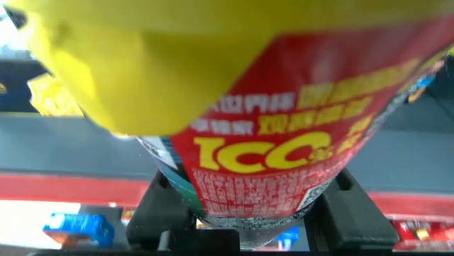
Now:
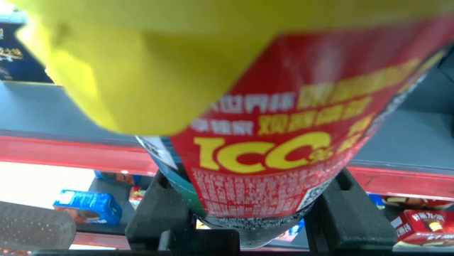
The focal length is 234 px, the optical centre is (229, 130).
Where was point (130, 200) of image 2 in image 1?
[123, 219]
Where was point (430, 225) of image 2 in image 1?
[418, 232]
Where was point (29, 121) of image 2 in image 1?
[15, 157]
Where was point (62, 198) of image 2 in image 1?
[52, 222]
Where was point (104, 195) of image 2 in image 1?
[96, 216]
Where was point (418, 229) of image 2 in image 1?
[405, 237]
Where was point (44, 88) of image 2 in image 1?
[31, 119]
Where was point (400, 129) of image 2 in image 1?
[385, 149]
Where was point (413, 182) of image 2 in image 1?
[398, 203]
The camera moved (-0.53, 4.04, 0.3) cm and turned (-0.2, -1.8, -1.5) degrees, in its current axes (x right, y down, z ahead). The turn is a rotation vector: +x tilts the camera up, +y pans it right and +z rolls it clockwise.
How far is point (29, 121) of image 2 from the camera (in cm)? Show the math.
Match in image 1: (15, 157)
Lens distortion: too large to triangulate
Estimated depth ≈ 32.8 cm
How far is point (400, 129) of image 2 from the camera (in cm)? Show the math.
Match in image 1: (385, 149)
Lens distortion: small
Without the rotation = (385, 149) rotated by (0.2, 1.8, 1.5) degrees = (395, 153)
Disparity in y = 153 - 129 = 24 px
Pixels from centre = 153 - 130 = 23 px
Depth = (focal length * move down - pixels from centre * move ahead) / disparity = (234 * 4.04 - 23 * 0.3) / 24 = (945.36 - 6.9) / 24 = 938.46 / 24 = 39.1 cm
